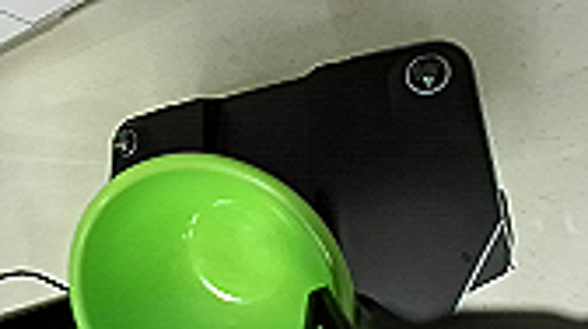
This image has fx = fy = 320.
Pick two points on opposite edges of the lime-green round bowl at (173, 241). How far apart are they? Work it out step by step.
Actual span ≈ 12.7 cm
Edge pixels: (75, 241), (330, 241)
Apparent span = 330 − 75 = 255 px
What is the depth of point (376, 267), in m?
0.398
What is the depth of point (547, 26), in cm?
60.4
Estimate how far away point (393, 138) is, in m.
0.417
